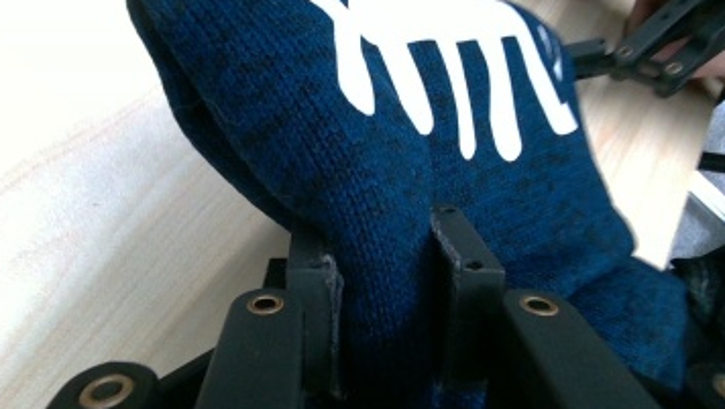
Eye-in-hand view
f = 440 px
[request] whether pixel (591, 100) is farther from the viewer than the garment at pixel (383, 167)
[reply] yes
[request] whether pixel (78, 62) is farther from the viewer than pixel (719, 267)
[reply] no
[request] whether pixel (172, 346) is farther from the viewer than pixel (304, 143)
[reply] yes
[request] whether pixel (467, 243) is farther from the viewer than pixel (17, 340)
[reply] no
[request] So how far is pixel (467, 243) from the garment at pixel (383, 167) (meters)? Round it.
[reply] about 0.02 metres
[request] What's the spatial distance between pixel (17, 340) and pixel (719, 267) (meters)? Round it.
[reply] about 0.50 metres
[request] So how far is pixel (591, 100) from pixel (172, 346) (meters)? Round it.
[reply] about 0.27 metres
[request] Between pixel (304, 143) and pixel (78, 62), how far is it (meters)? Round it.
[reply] about 0.14 metres
